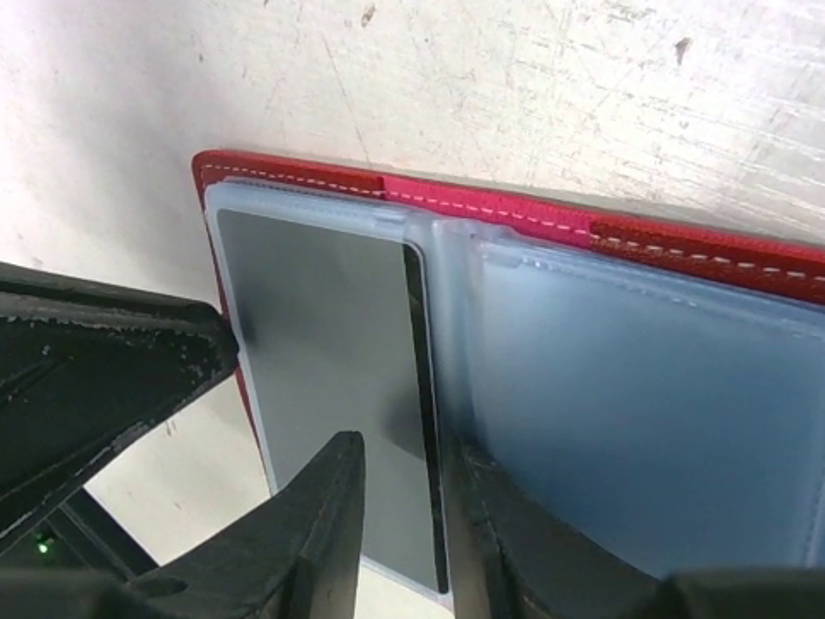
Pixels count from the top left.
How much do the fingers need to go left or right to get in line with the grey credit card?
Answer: 15 millimetres left
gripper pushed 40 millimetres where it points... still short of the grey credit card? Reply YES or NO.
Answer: NO
